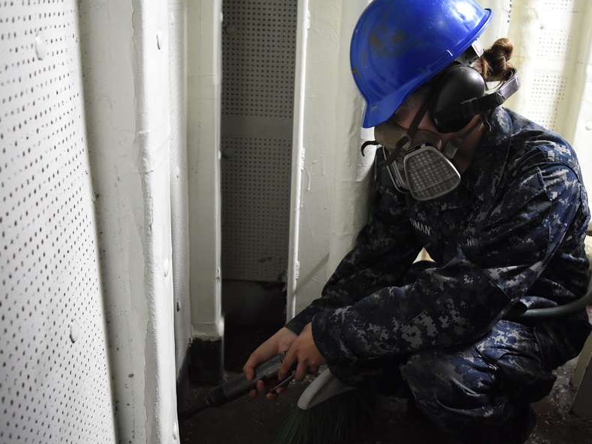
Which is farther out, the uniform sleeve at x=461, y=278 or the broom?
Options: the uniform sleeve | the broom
the broom
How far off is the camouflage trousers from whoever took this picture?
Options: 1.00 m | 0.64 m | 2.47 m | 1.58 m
1.58 m
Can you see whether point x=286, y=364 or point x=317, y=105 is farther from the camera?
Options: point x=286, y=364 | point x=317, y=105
point x=317, y=105
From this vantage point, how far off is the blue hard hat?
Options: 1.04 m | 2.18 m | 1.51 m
1.51 m
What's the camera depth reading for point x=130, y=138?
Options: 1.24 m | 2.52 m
1.24 m
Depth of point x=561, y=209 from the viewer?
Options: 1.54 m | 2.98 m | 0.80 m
1.54 m
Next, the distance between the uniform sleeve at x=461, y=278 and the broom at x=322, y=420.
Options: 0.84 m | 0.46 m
0.46 m
